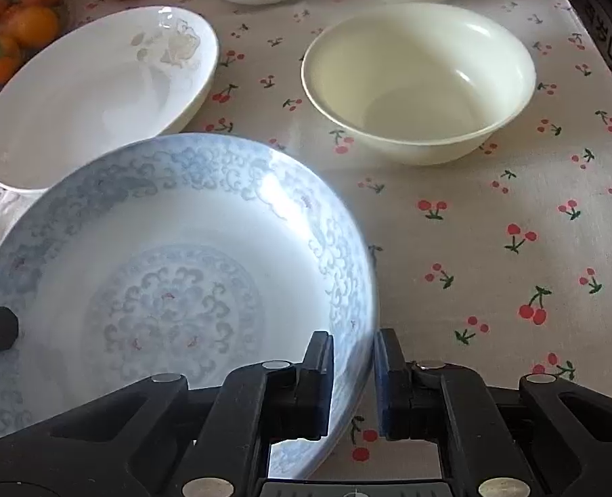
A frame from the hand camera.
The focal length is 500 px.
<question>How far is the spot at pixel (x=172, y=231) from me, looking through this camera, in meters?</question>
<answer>0.212 m</answer>
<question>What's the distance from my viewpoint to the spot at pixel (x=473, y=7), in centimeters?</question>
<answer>32.0 cm</answer>
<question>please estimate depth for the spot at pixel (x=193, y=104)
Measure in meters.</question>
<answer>0.264 m</answer>
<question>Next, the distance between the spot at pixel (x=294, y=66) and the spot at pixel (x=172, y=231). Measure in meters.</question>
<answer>0.153 m</answer>
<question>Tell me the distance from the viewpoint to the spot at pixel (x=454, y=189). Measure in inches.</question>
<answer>9.4 in</answer>
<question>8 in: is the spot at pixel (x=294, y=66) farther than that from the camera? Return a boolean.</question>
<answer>true</answer>
